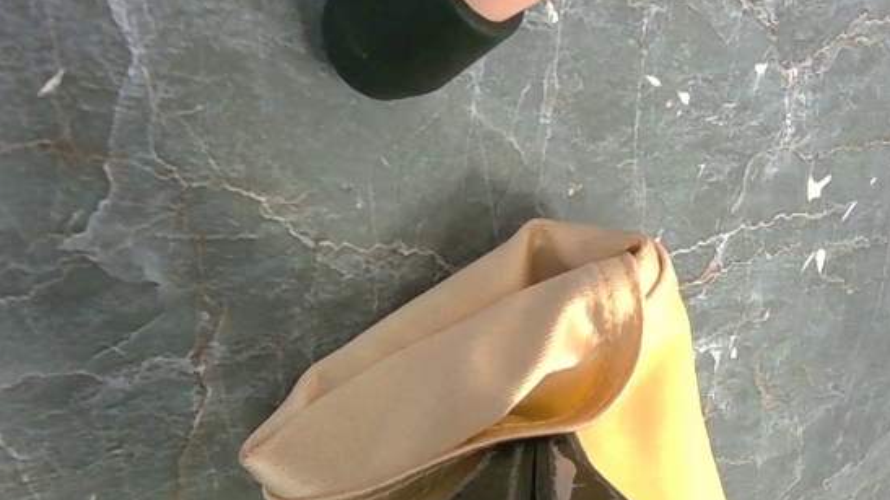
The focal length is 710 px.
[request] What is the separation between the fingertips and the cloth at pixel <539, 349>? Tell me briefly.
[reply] I estimate 3.4 cm.
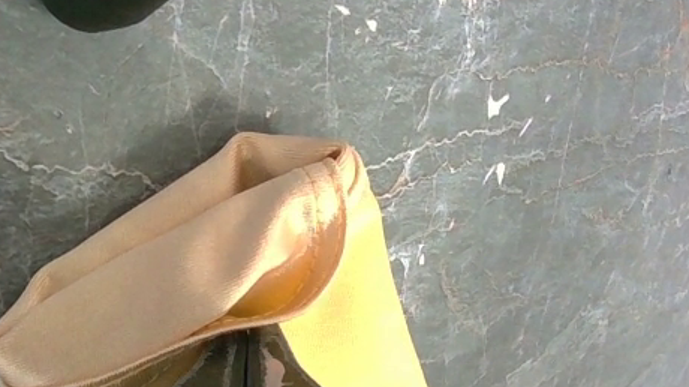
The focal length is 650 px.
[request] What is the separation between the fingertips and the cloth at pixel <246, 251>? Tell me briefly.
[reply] I estimate 3.3 cm.
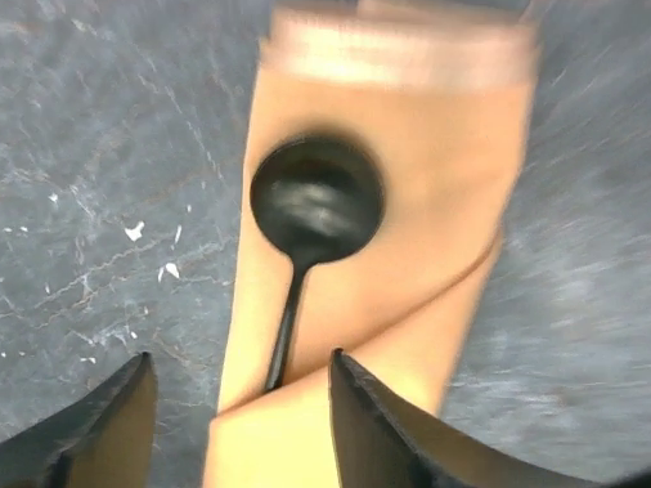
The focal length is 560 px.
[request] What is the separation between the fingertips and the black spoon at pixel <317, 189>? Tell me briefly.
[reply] I estimate 7.8 cm.
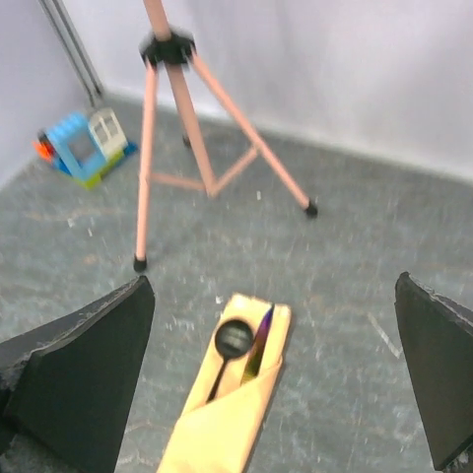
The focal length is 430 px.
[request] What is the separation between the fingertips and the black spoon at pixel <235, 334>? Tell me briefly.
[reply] I estimate 41.9 cm.
